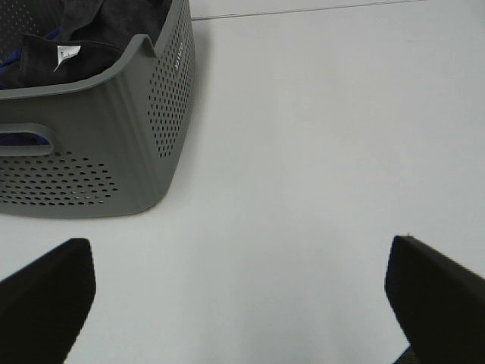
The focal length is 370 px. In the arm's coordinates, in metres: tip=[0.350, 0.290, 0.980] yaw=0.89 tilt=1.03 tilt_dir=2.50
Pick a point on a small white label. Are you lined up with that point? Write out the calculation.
Small white label: pixel (67, 53)
Spot straight below the gripper: below the image
Gap right in the image ≈ -0.206 m
Gap up in the image ≈ 0.321 m
Image right, in the arm's axes = (cos(yaw), sin(yaw)) = (cos(0.89), sin(0.89)) = (0.629, 0.777)
Image up, in the arm's axes = (-sin(yaw), cos(yaw)) = (-0.777, 0.629)
Move = gap right × image right + gap up × image up = -0.206 × (0.629, 0.777) + 0.321 × (-0.777, 0.629) = (-0.379, 0.042) m
Target = tip + move = (0.350, 0.290) + (-0.379, 0.042) = (-0.029, 0.332) m
Distance to move = √((-0.379)² + 0.042²) = 0.381 m
Lined up (within 0.02 m)? 0.381 ≥ 0.02, so no
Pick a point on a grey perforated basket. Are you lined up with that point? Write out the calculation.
Grey perforated basket: pixel (122, 152)
Spot straight below the gripper: below the image
Gap right in the image ≈ -0.113 m
Gap up in the image ≈ 0.170 m
Image right, in the arm's axes = (cos(yaw), sin(yaw)) = (cos(0.89), sin(0.89)) = (0.629, 0.777)
Image up, in the arm's axes = (-sin(yaw), cos(yaw)) = (-0.777, 0.629)
Move = gap right × image right + gap up × image up = -0.113 × (0.629, 0.777) + 0.170 × (-0.777, 0.629) = (-0.203, 0.019) m
Target = tip + move = (0.350, 0.290) + (-0.203, 0.019) = (0.147, 0.309) m
Distance to move = √((-0.203)² + 0.019²) = 0.204 m
Lined up (within 0.02 m)? 0.204 ≥ 0.02, so no
